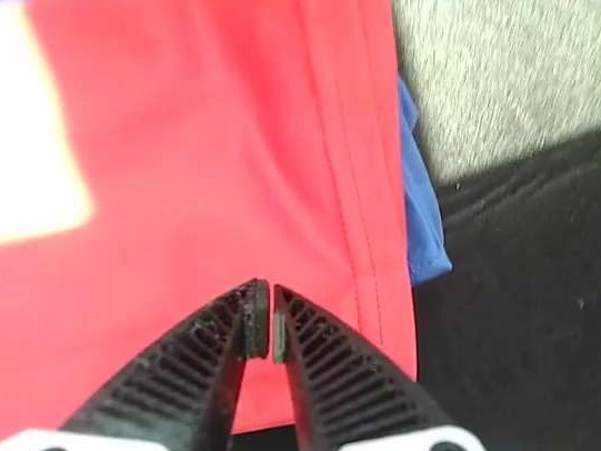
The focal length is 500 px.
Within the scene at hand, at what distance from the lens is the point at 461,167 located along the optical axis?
0.24 m

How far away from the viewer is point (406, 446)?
8.0 centimetres

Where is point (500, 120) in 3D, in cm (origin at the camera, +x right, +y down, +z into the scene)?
(9.2, -4.8, 23.6)

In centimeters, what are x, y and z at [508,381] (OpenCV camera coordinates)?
(10.0, 7.6, 25.2)

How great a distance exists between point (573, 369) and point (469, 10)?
17.8cm

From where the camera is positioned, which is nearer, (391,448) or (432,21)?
(391,448)

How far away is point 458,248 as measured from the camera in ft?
0.80

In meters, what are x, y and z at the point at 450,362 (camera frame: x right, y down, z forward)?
(0.072, 0.066, 0.248)

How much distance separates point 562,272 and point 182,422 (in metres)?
0.22

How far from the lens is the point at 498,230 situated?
243 mm

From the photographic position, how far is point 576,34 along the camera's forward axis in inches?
9.19

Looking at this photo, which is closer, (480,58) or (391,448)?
(391,448)

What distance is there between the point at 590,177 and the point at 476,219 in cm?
5.8

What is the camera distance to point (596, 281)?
0.818 ft

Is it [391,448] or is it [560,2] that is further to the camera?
[560,2]

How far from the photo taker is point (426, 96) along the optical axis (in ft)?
0.76

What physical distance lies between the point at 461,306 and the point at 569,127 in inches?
3.81

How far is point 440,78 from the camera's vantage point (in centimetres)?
23.1

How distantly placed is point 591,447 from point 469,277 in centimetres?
10.5

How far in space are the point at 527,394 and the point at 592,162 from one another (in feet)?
0.38

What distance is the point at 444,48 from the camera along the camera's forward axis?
0.753 feet
